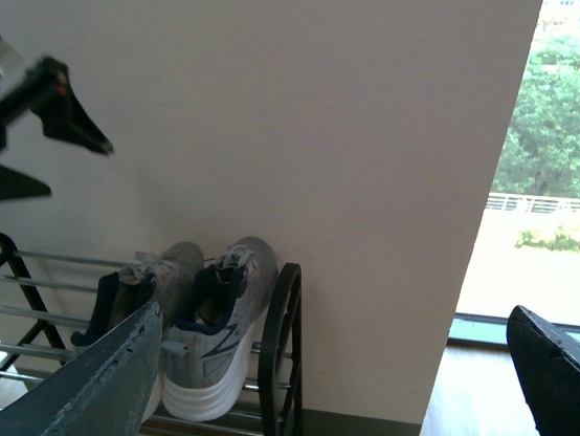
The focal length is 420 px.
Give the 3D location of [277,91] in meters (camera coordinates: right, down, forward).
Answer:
(-0.014, -0.147, 0.489)

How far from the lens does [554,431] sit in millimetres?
82

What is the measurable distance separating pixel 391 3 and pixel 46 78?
1.066 ft

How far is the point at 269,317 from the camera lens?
479mm

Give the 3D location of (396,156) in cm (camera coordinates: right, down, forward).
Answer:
(13.0, -7.5, 50.8)

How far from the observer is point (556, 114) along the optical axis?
92.3cm

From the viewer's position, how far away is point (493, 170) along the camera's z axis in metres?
0.50

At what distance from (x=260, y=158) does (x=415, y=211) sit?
0.701 ft

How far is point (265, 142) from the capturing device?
1.725 ft

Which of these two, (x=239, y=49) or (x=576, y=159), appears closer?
(x=239, y=49)

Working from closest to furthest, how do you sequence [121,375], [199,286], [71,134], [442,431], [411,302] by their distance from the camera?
[121,375]
[71,134]
[199,286]
[411,302]
[442,431]

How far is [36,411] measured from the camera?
0.07m

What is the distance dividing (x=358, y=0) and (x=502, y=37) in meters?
0.15

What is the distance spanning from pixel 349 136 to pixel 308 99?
66 millimetres

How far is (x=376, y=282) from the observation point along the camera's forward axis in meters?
0.62

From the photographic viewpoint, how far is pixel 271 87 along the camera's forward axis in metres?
0.49

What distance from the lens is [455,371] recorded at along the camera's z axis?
1.06 m

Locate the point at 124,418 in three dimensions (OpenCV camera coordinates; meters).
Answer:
(-0.033, 0.040, 0.083)

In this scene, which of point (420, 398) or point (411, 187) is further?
point (420, 398)

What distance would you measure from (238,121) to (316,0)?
0.16 m

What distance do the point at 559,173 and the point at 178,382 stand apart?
3.364 ft

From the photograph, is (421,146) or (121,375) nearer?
(121,375)

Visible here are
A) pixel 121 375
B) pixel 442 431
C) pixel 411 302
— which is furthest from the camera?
pixel 442 431
